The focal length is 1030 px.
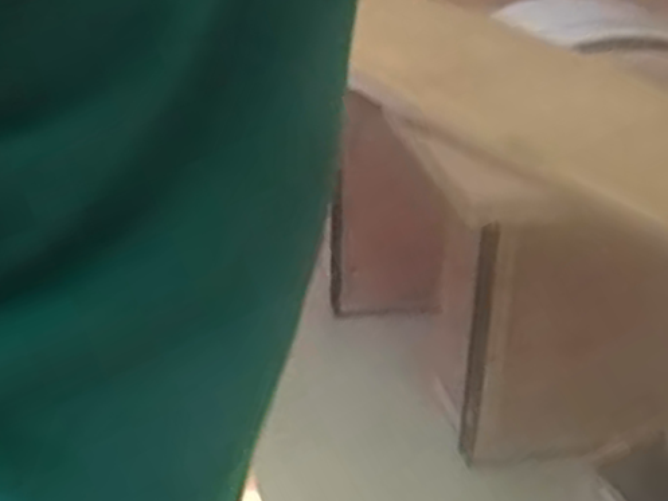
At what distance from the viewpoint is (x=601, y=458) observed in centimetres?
75.9

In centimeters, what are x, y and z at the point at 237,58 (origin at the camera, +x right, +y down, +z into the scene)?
(-2.1, -4.3, 23.6)

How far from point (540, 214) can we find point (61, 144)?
0.541 meters

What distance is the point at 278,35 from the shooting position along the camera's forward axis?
239mm

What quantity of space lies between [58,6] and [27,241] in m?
0.053

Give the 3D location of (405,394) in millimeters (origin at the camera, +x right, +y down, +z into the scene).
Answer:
(69, 138, 977)

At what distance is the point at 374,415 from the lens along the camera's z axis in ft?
3.240

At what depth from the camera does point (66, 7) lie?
21.7cm

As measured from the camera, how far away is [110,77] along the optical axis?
0.737 feet

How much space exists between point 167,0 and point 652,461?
627 millimetres

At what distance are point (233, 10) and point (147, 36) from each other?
0.020 m

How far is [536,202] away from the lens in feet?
2.393

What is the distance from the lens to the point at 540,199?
2.385 ft

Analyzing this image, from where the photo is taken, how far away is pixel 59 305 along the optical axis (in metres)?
0.240

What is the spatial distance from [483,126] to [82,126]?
23.19 inches

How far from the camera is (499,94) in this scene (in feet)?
2.705

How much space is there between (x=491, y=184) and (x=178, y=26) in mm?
549

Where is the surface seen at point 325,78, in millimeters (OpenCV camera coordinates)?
(-1, -40, 248)
